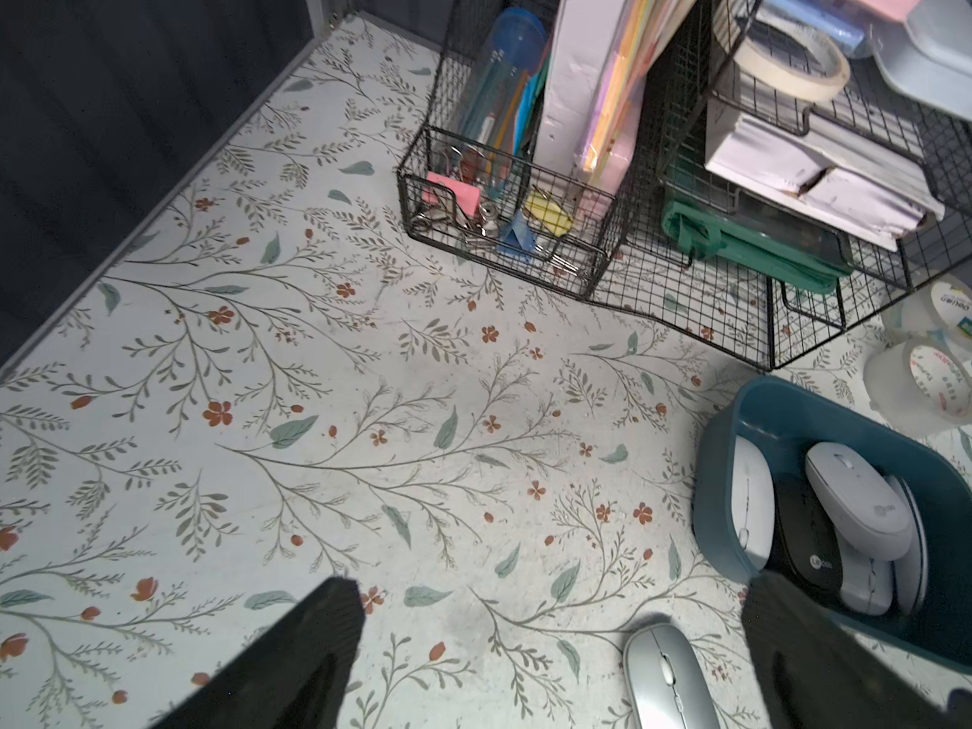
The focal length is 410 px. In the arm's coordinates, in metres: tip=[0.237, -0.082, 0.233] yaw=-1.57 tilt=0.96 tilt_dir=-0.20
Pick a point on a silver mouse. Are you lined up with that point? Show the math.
Silver mouse: pixel (663, 672)
Where the gripper would land, going straight down: (463, 589)
Gap right in the picture: about 0.139 m
Gap up in the picture: about -0.049 m
Picture right, in the arm's axes = (cos(yaw), sin(yaw)) = (cos(-1.57), sin(-1.57)) = (0.001, -1.000)
Picture up, in the arm's axes = (-sin(yaw), cos(yaw)) = (1.000, 0.001)
Move = gap right * picture right + gap up * picture up = 0.139 * (0.001, -1.000) + (-0.049) * (1.000, 0.001) = (-0.049, -0.139) m
New position = tip + move = (0.237, -0.082) + (-0.049, -0.139) = (0.188, -0.221) m
Length of the move = sqrt((-0.049)^2 + (-0.139)^2) = 0.147 m
Lined up (within 0.02 m)? 0.147 >= 0.02, so no
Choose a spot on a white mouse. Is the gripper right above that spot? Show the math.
White mouse: pixel (870, 514)
Where the gripper would land, going straight down: (463, 589)
Gap right in the picture: about 0.319 m
Gap up in the picture: about 0.048 m
Picture right, in the arm's axes = (cos(yaw), sin(yaw)) = (cos(-1.57), sin(-1.57)) = (0.001, -1.000)
Picture up, in the arm's axes = (-sin(yaw), cos(yaw)) = (1.000, 0.001)
Move = gap right * picture right + gap up * picture up = 0.319 * (0.001, -1.000) + 0.048 * (1.000, 0.001) = (0.048, -0.319) m
New position = tip + move = (0.237, -0.082) + (0.048, -0.319) = (0.285, -0.401) m
Length of the move = sqrt(0.048^2 + (-0.319)^2) = 0.323 m
Lined up (within 0.02 m)? 0.323 >= 0.02, so no
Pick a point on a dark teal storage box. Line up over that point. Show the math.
Dark teal storage box: pixel (780, 416)
Where the gripper would land, going straight down: (463, 589)
Gap right in the picture: about 0.280 m
Gap up in the picture: about 0.133 m
Picture right, in the arm's axes = (cos(yaw), sin(yaw)) = (cos(-1.57), sin(-1.57)) = (0.001, -1.000)
Picture up, in the arm's axes = (-sin(yaw), cos(yaw)) = (1.000, 0.001)
Move = gap right * picture right + gap up * picture up = 0.280 * (0.001, -1.000) + 0.133 * (1.000, 0.001) = (0.133, -0.280) m
New position = tip + move = (0.237, -0.082) + (0.133, -0.280) = (0.370, -0.362) m
Length of the move = sqrt(0.133^2 + (-0.280)^2) = 0.310 m
Lined up already (within 0.02 m)? 0.310 >= 0.02, so no
